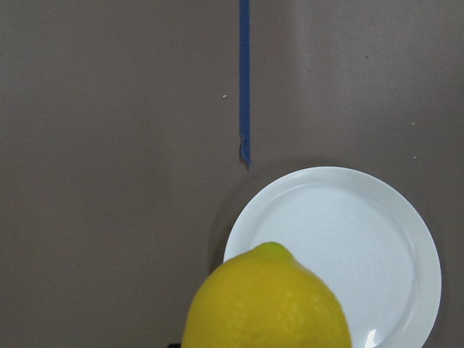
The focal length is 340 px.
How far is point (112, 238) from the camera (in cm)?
29.6
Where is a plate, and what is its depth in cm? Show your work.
Pixel: (345, 224)
Endpoints: (260, 191), (437, 311)
Size in pixels = sqrt((437 - 260)**2 + (311 - 191)**2) = 214 px
Actual size ~ 18.1 cm
Depth = focal length * actual size / size in pixels = 340 * 18.1 / 214 = 28.8 cm
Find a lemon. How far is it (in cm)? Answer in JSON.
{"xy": [259, 301], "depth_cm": 11.9}
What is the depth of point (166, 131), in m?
0.31
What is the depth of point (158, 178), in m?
0.30
